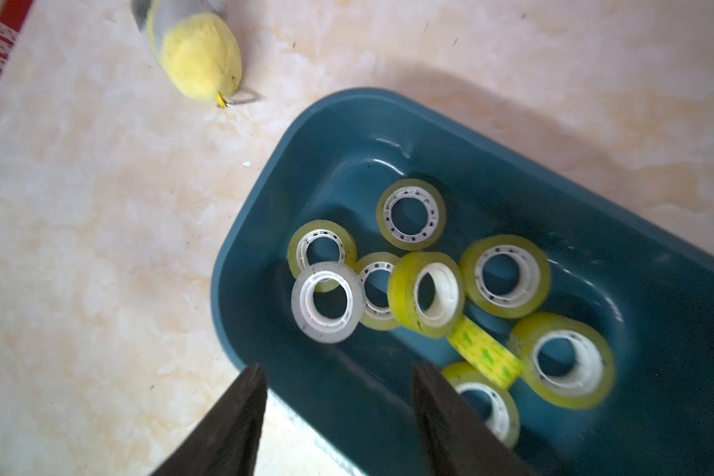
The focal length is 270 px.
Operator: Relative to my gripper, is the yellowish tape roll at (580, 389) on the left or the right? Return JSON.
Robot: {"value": "right"}
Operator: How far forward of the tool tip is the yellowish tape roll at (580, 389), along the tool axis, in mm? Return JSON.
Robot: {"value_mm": 42}
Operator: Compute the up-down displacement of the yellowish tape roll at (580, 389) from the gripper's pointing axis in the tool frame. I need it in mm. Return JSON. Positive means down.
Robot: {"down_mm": 58}
